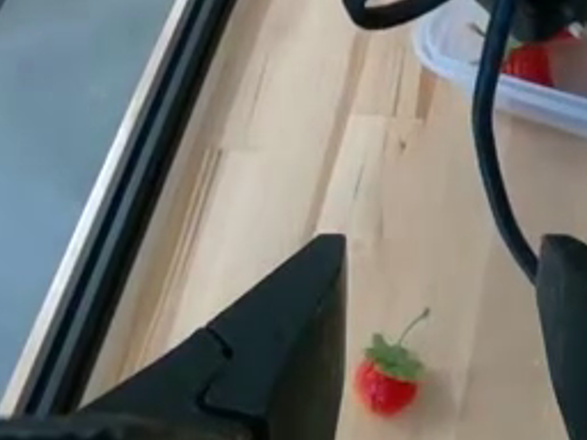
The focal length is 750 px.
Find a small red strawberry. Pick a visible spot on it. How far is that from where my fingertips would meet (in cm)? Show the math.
Where the fingertips would meet: pixel (457, 274), depth ≈ 11.0 cm
Small red strawberry: pixel (390, 370), depth ≈ 31.9 cm
Forward = object depth - fingertip depth = 31.9 - 11.0 = 20.9 cm
Right of the fingertips ≈ -0.9 cm
Down from the fingertips ≈ 7.8 cm
Straight-line distance = √(forward² + right² + down²) = √(20.9² + (-0.9)² + 7.8²) = 22.3 cm
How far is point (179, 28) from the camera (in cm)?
45.1
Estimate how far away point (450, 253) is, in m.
0.350
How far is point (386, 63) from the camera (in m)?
0.413
